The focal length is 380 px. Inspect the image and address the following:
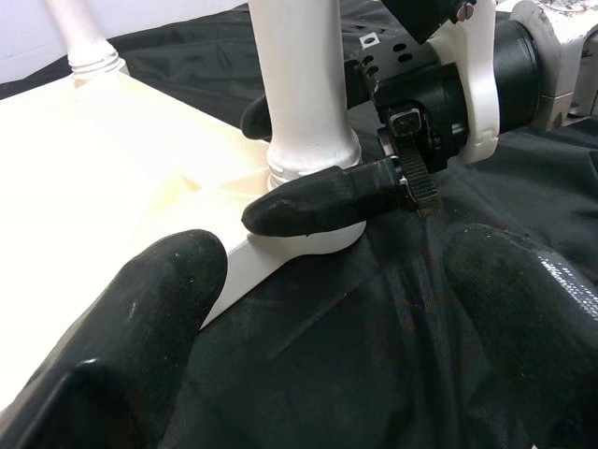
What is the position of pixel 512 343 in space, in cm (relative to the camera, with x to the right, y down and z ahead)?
(4.0, 2.3, 7.2)

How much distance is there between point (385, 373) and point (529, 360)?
0.096 meters

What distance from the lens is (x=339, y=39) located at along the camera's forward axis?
15.8 centimetres

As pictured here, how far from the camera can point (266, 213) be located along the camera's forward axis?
6.51 inches

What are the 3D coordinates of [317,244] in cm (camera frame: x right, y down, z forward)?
(0.8, 1.1, 20.0)

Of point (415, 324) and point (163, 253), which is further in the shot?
point (415, 324)

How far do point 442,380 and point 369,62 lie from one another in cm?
13.8

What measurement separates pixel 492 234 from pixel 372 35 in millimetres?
135

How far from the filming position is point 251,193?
0.209 m

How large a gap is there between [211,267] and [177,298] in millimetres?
20

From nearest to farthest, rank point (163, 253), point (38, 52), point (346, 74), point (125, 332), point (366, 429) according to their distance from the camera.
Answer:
1. point (125, 332)
2. point (163, 253)
3. point (366, 429)
4. point (346, 74)
5. point (38, 52)

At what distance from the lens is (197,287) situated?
0.083 m

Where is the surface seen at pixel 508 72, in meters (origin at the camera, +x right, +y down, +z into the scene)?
(0.080, -0.059, 0.146)

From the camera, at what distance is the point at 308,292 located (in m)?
0.193

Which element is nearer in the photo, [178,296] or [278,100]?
[178,296]

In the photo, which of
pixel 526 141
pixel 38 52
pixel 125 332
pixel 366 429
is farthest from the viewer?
pixel 38 52

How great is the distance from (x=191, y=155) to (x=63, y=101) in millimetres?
172

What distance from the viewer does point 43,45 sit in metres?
0.458

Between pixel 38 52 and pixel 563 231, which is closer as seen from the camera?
pixel 563 231

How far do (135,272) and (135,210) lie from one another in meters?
0.169

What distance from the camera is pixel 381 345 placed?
0.165 metres

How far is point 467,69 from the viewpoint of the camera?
0.456ft

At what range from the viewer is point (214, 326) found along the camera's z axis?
0.185m
